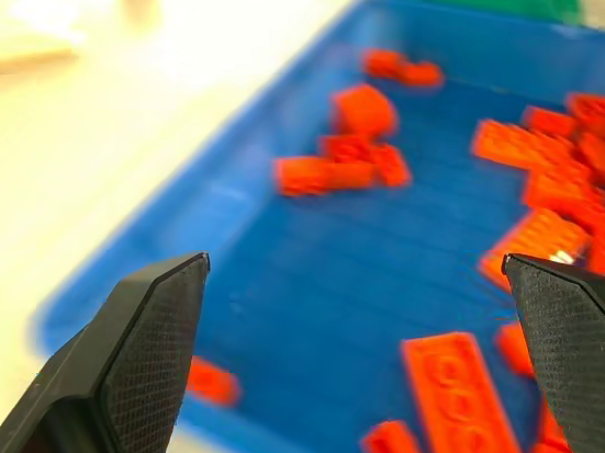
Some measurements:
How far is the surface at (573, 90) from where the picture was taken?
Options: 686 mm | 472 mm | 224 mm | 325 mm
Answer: 325 mm
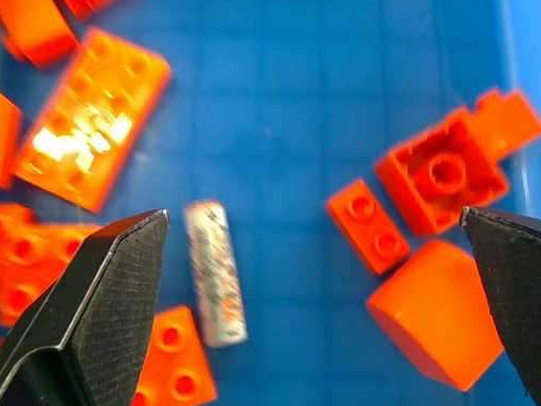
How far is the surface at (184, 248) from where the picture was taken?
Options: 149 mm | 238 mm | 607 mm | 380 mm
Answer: 149 mm
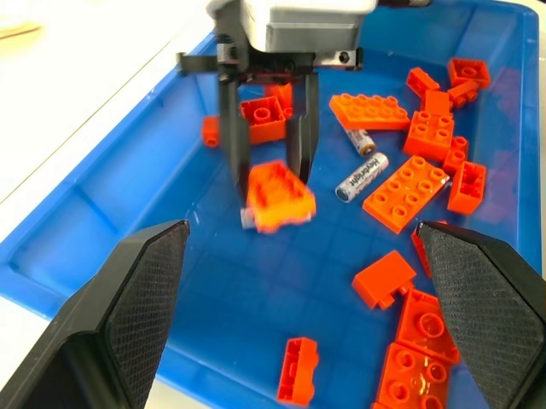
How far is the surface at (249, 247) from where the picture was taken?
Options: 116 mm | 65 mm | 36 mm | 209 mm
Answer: 209 mm
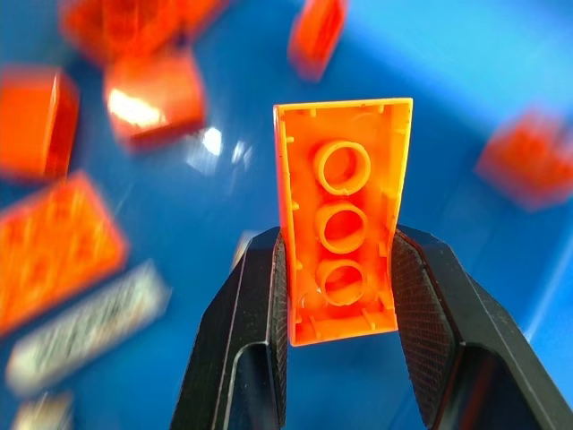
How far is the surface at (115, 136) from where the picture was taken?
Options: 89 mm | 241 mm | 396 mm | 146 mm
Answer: 146 mm
